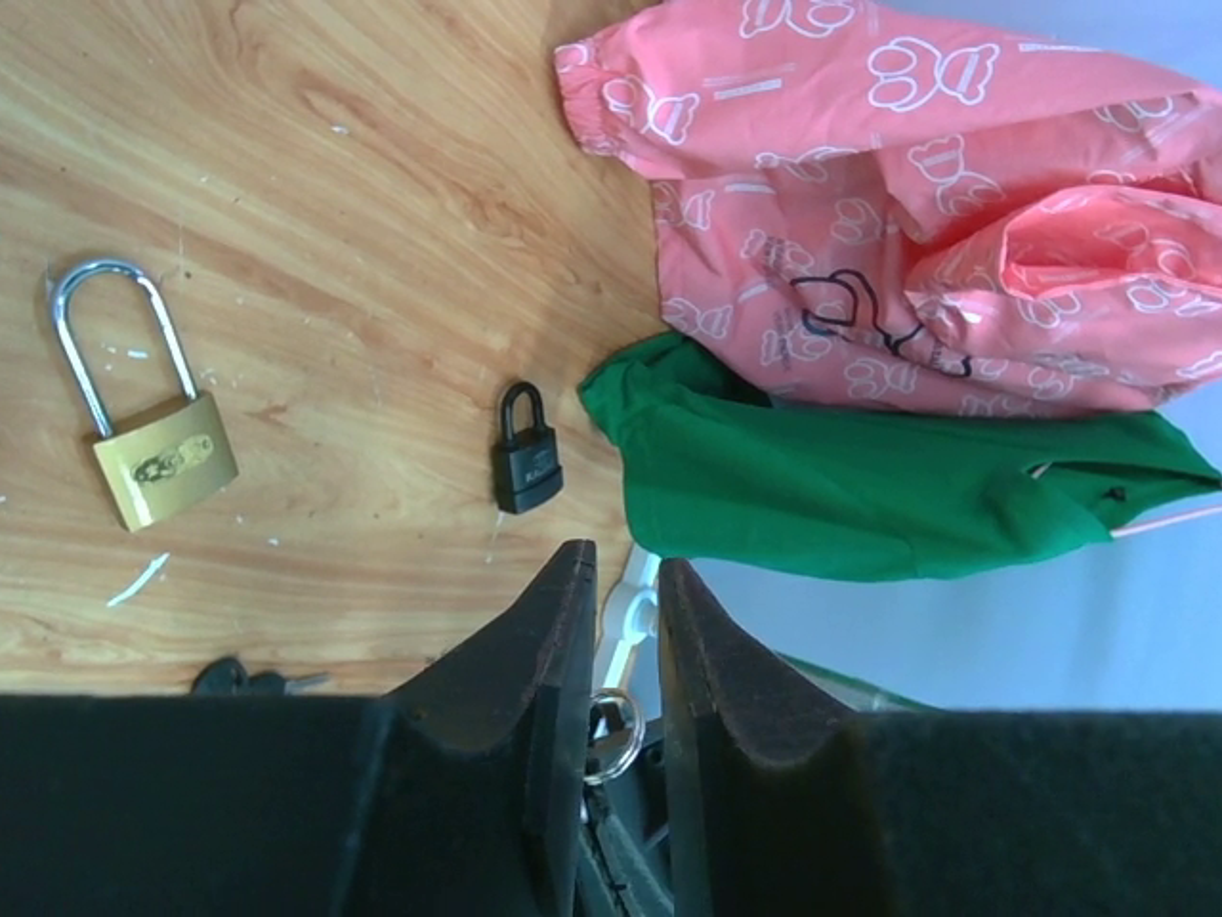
whats closer to the camera the black padlock at 526,449 or the brass padlock at 165,459
Answer:
the brass padlock
Give me a length estimate for the black padlock at 526,449.
Answer:
approximately 8.9cm
How long would a straight line from the brass padlock at 165,459 to the black padlock at 526,449 be?
Answer:
approximately 25.0cm
